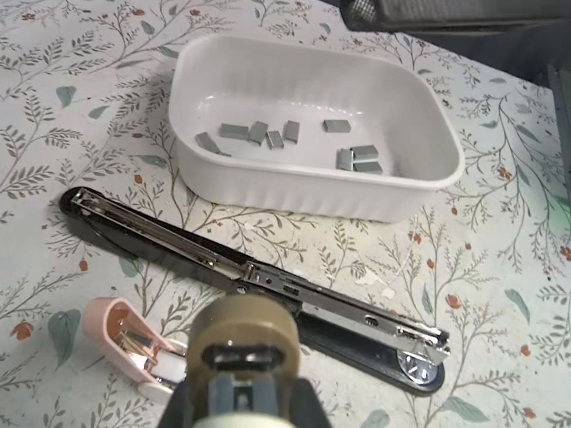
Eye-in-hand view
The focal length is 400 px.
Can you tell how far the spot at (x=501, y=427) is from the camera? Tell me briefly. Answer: The camera is 29.3 centimeters from the spot at (x=501, y=427).
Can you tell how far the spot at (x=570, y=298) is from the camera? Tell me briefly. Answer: The camera is 37.4 centimeters from the spot at (x=570, y=298).
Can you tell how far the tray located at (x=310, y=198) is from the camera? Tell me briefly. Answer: The camera is 32.6 centimeters from the tray located at (x=310, y=198).
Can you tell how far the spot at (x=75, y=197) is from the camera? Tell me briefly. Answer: The camera is 27.0 centimeters from the spot at (x=75, y=197).
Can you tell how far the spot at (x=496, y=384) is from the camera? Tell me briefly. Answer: The camera is 31.0 centimeters from the spot at (x=496, y=384).
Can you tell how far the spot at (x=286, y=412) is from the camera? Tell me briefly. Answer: The camera is 8.5 centimeters from the spot at (x=286, y=412).
